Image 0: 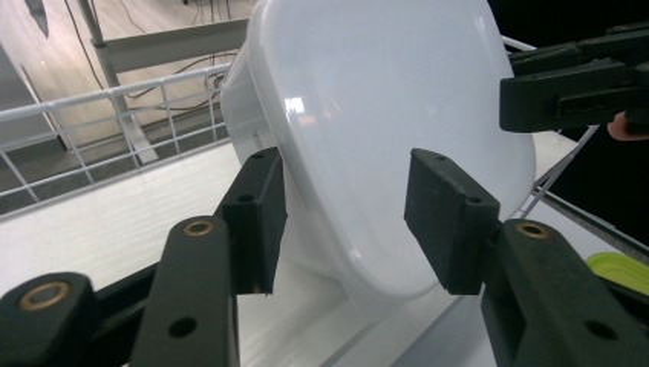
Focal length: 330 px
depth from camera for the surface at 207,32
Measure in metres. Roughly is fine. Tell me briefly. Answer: Roughly 1.51 m.
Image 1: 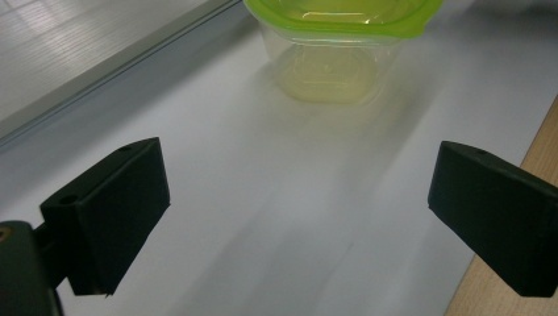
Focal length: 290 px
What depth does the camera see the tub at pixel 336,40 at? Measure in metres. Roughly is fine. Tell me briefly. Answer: I'd estimate 0.13 m.
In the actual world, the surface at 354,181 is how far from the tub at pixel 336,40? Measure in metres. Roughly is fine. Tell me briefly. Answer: That's roughly 0.07 m.
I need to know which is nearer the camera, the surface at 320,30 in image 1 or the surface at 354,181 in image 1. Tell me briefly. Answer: The surface at 320,30 in image 1, by the look of it.
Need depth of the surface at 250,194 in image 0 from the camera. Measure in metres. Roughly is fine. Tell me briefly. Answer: Around 0.08 m.
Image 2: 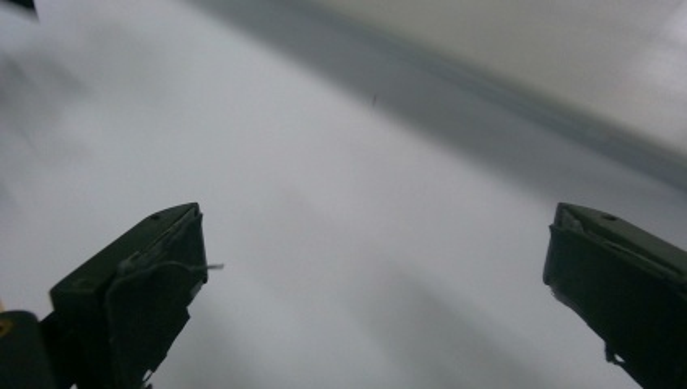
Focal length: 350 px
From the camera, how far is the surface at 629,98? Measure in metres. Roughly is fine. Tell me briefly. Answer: The surface at 629,98 sits about 0.15 m away.
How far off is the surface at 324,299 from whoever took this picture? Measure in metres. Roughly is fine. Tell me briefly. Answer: About 0.14 m from the camera.
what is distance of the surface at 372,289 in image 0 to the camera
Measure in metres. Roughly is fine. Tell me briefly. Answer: 0.12 m or so.
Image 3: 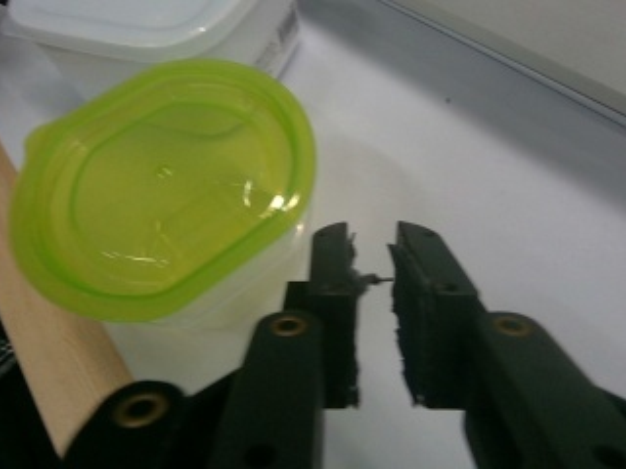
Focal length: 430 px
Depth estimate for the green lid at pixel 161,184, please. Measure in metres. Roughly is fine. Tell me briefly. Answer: About 0.18 m.
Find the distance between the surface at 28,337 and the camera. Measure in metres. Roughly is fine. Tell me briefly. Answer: I'd estimate 0.21 m.
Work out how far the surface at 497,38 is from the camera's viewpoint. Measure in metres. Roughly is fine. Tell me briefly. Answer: I'd estimate 0.22 m.
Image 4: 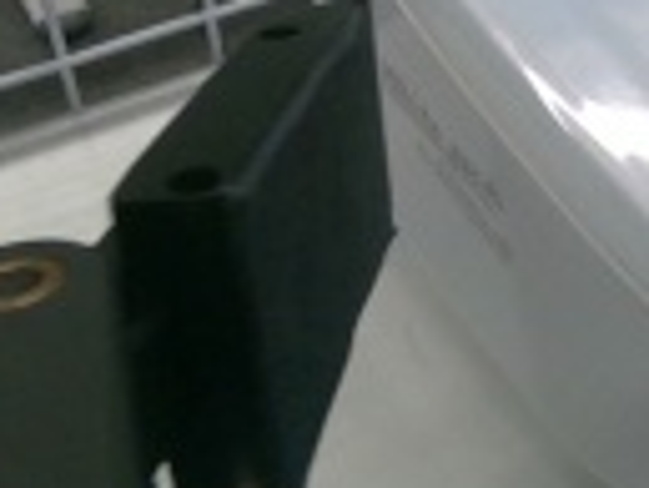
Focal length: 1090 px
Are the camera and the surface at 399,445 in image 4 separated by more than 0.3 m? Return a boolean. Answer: true
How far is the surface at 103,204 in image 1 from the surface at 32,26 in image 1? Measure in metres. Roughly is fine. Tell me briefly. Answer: Looks like 0.24 m.
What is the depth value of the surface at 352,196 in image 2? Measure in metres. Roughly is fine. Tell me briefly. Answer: 0.16 m or so.
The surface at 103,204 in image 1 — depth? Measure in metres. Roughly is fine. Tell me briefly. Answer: It's about 0.07 m away.
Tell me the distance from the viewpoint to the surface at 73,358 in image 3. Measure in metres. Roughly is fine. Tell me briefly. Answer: Estimated at 0.20 m.
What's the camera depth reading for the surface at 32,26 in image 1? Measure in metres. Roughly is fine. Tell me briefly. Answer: Depth: 0.22 m.
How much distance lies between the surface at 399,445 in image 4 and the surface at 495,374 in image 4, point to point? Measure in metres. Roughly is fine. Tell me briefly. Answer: Approximately 0.04 m.
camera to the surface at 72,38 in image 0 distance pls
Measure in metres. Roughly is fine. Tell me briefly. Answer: 2.17 m, roughly.
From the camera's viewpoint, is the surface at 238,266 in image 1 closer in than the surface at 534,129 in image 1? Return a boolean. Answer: true
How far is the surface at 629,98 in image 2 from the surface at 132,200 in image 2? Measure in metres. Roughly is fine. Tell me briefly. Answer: Close to 0.24 m.
